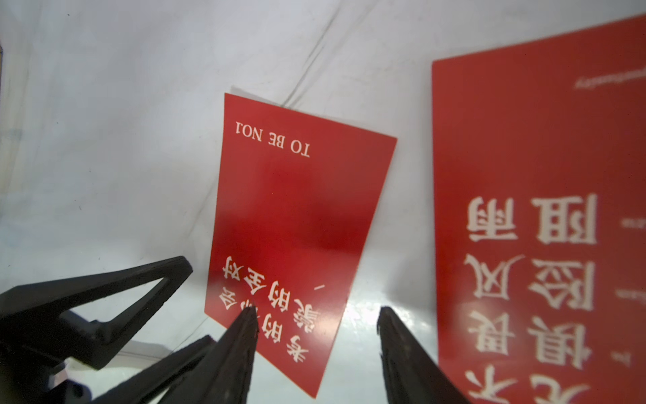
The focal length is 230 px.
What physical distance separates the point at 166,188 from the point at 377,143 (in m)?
0.15

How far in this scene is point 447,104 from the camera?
8.6 centimetres

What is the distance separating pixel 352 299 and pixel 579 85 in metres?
0.11

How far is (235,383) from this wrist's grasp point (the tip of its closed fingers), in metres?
0.04

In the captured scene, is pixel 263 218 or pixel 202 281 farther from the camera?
pixel 202 281

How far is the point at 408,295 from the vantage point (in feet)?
0.34

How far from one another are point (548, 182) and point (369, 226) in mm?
64

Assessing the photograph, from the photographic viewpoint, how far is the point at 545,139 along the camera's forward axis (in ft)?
0.25

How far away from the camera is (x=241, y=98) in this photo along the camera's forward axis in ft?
0.41

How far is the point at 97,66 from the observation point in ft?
0.59

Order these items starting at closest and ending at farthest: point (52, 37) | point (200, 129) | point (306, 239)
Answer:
point (306, 239), point (200, 129), point (52, 37)

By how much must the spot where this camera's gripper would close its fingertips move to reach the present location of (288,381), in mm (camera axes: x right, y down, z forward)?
(-18, 58, 45)

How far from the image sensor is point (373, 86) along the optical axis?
0.10 metres

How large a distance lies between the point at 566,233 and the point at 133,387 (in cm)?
16.7

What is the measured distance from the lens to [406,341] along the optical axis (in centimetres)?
7.3

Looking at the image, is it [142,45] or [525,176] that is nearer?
[525,176]

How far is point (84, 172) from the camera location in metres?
0.21

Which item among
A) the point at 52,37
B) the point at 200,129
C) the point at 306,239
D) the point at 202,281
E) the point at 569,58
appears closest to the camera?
the point at 569,58

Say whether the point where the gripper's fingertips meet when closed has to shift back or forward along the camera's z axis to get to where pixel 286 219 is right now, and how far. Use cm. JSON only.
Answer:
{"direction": "forward", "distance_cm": 2.9}

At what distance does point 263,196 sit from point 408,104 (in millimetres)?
85

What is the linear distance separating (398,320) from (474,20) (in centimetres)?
10.3

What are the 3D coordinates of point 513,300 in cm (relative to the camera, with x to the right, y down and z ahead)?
(7.5, 3.7, 8.5)

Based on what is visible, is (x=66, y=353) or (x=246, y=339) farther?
(x=66, y=353)

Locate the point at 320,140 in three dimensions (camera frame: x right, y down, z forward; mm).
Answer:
(2, -24, 110)

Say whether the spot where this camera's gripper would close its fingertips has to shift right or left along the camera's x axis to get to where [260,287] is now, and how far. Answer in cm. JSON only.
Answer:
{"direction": "left", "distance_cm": 3.4}

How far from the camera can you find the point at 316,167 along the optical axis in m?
0.11

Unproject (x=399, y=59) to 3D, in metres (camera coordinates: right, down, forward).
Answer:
(0.034, -0.051, 0.091)
